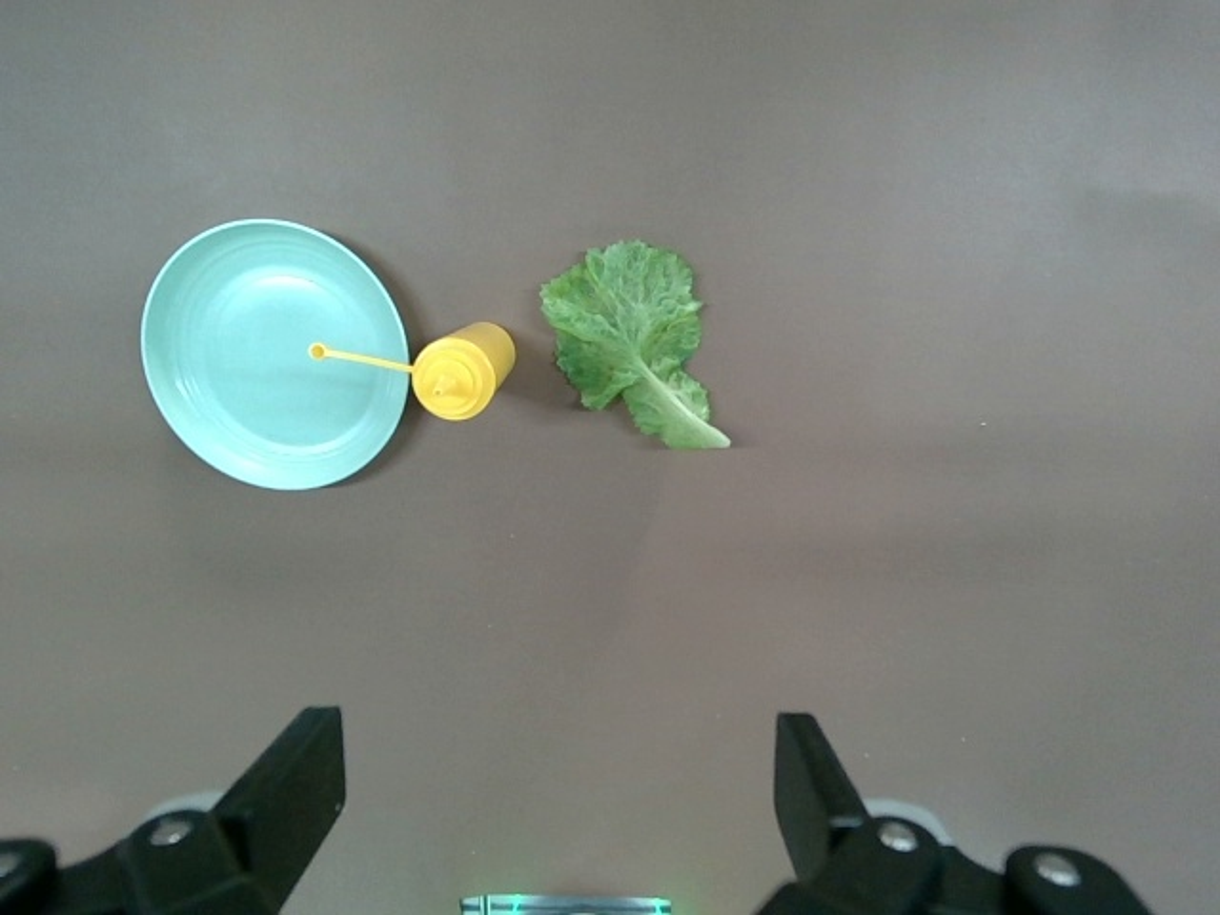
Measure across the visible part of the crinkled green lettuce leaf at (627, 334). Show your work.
Real size ≈ 14.2 cm
Opposite edges: (609, 244), (647, 434)
Apparent size = √((647 − 609)² + (434 − 244)²) = 194 px
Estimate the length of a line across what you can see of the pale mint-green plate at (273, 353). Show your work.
Real size ≈ 20.0 cm
Opposite edges: (275, 220), (275, 488)
Apparent size = 488 − 220 = 268 px
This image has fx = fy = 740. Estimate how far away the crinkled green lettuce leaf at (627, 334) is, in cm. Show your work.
Distance from the camera = focal length × real size / apparent size = 740 × 14.2 / 194 = 54.2 cm
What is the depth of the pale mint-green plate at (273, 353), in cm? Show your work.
Distance from the camera = focal length × real size / apparent size = 740 × 20.0 / 268 = 55.2 cm
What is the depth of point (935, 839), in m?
0.106
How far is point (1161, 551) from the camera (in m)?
0.595
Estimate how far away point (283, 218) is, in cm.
54.0
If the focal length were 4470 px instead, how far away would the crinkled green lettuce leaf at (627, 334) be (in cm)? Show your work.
Distance from the camera = focal length × real size / apparent size = 4470 × 14.2 / 194 = 327.2 cm
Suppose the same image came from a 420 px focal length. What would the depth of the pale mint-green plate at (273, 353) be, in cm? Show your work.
Distance from the camera = focal length × real size / apparent size = 420 × 20.0 / 268 = 31.3 cm
